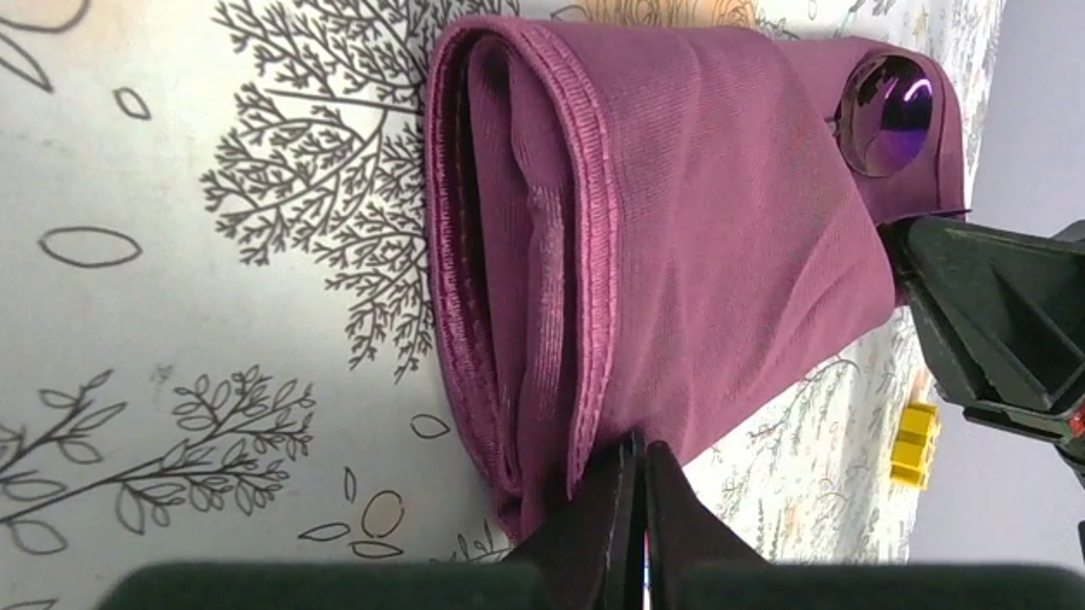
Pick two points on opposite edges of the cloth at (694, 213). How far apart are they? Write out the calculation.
Actual size ≈ 8.8 cm
Opposite edges: (694, 30), (694, 455)
Size in pixels = 455 − 30 = 425 px
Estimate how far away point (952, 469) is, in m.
0.682
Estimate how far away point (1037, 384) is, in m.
0.256
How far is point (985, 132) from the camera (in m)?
0.610
